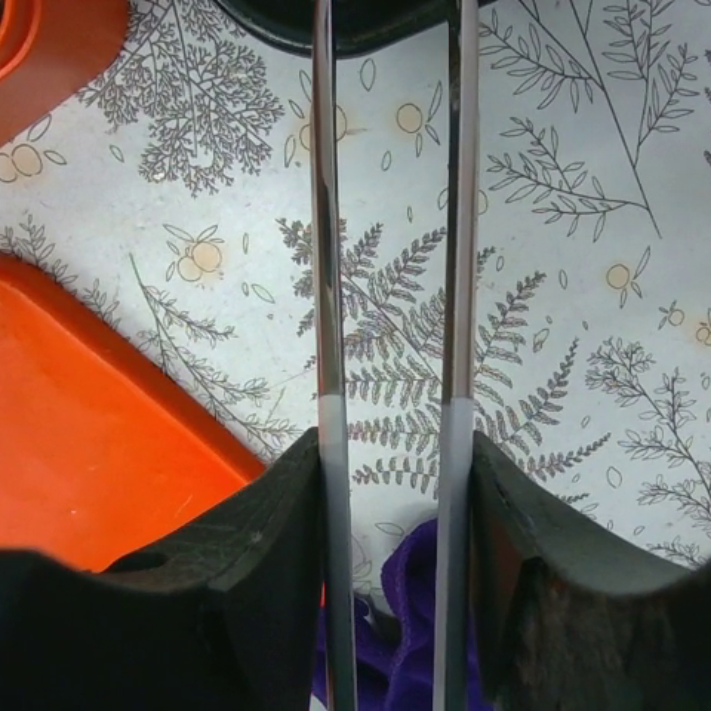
Input: Hit the orange compartment box at (3, 436) from its left side, as seen in the image: would it move toward the picture's middle?
Output: yes
Input: Bucketing x into two bins where bin 0 is the left half, which does the part of the orange compartment box at (3, 436) fall in, column 0 or column 1?
Output: column 0
